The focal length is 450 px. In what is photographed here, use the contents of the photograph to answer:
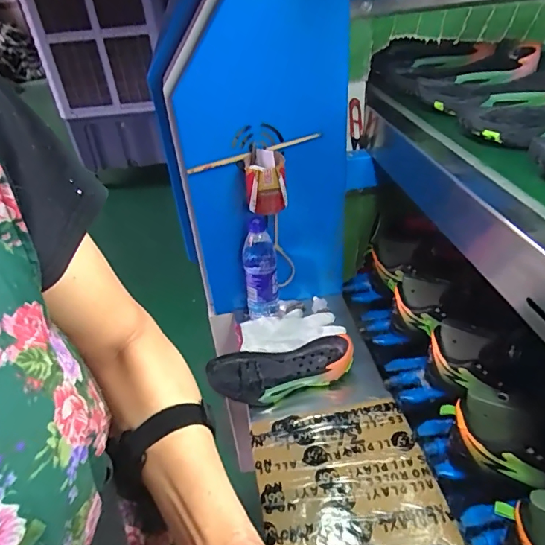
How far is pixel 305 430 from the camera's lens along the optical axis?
699 mm

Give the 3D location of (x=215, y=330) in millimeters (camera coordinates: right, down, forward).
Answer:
(-122, 124, 961)

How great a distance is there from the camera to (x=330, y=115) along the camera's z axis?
0.783 m

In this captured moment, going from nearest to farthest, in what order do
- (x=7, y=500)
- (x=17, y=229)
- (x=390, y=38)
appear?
(x=7, y=500)
(x=17, y=229)
(x=390, y=38)

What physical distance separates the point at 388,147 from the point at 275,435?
52.8 cm

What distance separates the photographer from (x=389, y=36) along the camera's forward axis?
2.338 feet

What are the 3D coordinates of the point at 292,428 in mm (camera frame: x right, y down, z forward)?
(32, 244, 703)

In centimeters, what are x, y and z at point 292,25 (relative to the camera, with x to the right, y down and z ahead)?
(3.3, -39.4, 71.6)

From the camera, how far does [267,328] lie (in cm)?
84.2

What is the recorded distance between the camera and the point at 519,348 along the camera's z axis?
68.4 centimetres

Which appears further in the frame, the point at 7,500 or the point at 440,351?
the point at 440,351

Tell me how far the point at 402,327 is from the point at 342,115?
0.417m

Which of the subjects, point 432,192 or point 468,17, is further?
point 468,17

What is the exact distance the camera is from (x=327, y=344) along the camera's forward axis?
0.792 meters

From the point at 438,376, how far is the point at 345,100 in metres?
0.502

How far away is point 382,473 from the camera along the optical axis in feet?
2.092

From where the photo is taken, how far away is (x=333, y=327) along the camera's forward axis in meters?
0.854

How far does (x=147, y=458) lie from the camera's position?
1.124ft

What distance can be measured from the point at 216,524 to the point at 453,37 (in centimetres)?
79.4

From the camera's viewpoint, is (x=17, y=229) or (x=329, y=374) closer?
(x=17, y=229)

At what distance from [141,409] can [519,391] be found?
1.852 feet

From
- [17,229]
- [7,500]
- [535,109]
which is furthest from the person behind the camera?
[535,109]

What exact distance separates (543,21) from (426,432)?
69.5cm
